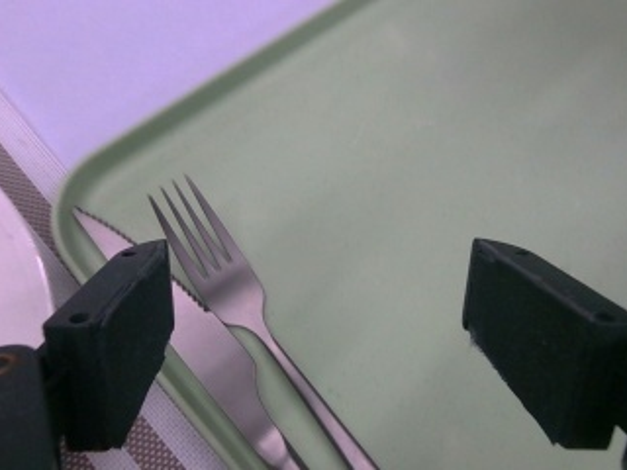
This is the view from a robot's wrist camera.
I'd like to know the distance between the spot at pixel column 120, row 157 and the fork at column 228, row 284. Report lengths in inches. Around 2.9 inches
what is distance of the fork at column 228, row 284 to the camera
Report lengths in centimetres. Around 17.3 centimetres
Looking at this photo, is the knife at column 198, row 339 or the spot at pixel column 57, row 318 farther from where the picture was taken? The knife at column 198, row 339
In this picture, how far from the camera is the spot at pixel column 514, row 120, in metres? Around 0.234 metres
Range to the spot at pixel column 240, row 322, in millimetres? Around 170 millimetres
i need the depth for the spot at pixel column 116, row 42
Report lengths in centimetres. Around 21.2 centimetres
